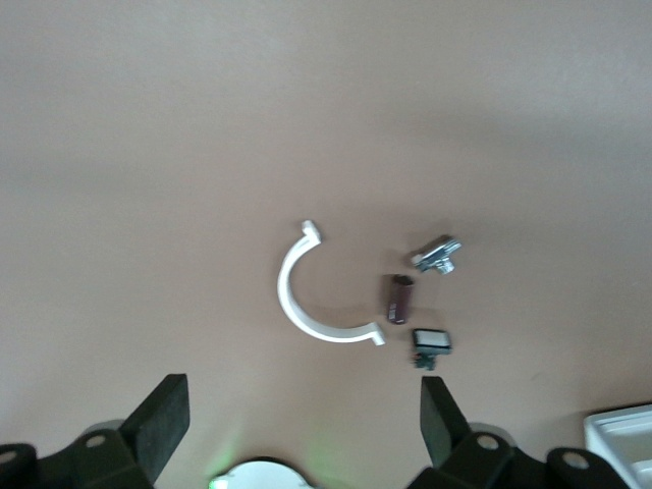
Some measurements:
Along the camera's viewing axis, the spot at pixel [205, 225] is 0.509 metres out.
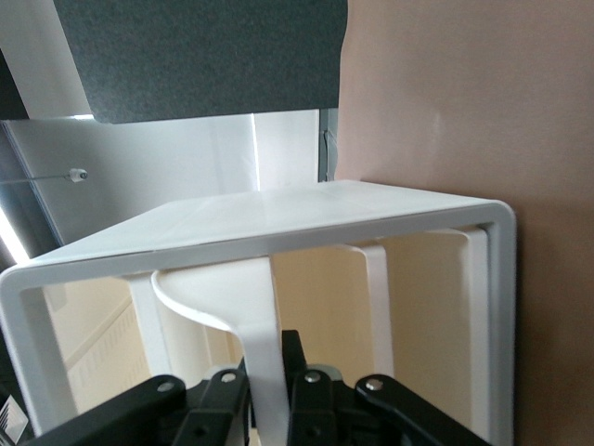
Along the camera's viewing axis, the spot at pixel [168, 279] is 0.190 metres out.
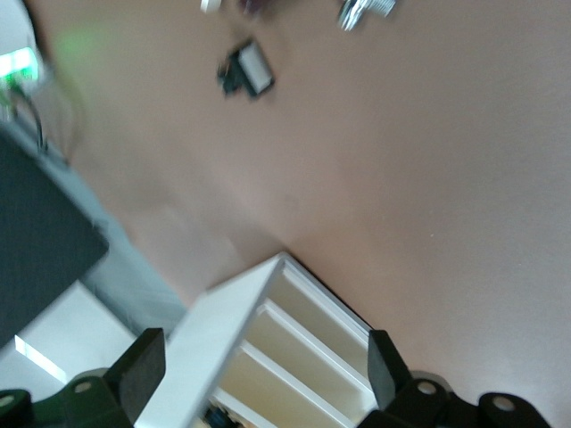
Along the camera's viewing axis, the spot at pixel [299, 65] is 0.342 metres out.
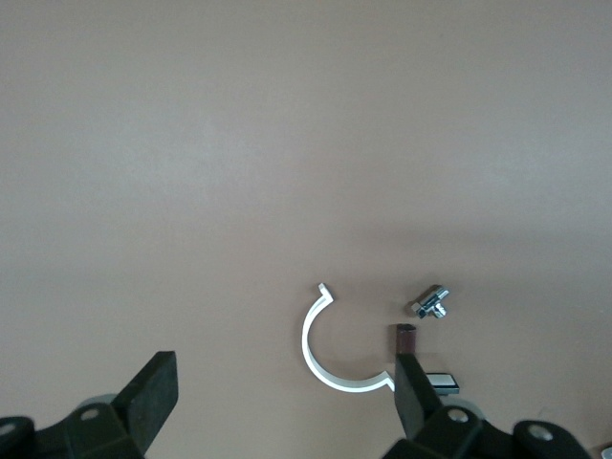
Along the camera's viewing axis, the spot at pixel [166, 121] is 0.550 metres out.
